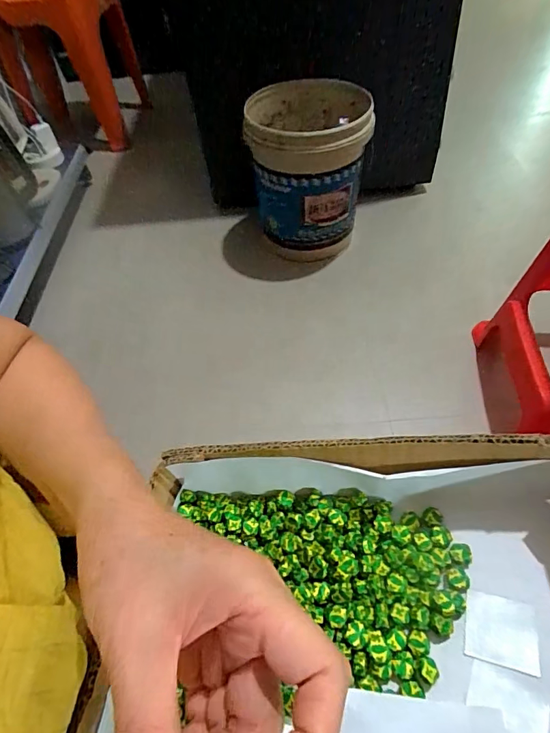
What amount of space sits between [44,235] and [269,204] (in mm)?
563

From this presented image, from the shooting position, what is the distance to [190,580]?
0.500ft

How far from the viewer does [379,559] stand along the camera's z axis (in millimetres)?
256

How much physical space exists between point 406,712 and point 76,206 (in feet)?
4.199

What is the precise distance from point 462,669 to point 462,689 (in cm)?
1.1

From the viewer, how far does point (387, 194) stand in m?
1.123

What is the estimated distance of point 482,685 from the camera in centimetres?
21.3

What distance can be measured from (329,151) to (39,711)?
0.875 meters

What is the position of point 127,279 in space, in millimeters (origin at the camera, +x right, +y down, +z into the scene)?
(-389, -229, 1079)

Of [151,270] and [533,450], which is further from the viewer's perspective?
[151,270]

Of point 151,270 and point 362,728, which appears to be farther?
point 151,270

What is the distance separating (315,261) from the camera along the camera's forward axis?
3.429 ft

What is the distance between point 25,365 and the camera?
0.954ft

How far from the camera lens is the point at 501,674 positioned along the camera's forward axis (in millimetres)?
216

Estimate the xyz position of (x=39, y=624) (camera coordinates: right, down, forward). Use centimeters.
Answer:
(-10.8, 11.8, 18.8)

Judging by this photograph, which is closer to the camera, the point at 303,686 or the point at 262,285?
the point at 303,686

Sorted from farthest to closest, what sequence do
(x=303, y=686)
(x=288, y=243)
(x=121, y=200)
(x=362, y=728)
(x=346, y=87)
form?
(x=121, y=200) > (x=288, y=243) > (x=346, y=87) > (x=362, y=728) > (x=303, y=686)

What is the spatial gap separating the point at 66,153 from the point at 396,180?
3.318 feet

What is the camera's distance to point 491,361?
0.803 metres

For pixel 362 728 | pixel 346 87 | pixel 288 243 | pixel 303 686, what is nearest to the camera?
pixel 303 686

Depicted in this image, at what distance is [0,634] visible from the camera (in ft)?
0.548

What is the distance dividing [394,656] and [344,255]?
3.008 feet

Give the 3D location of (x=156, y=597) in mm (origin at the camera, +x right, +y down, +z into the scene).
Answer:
(-43, 84, 150)
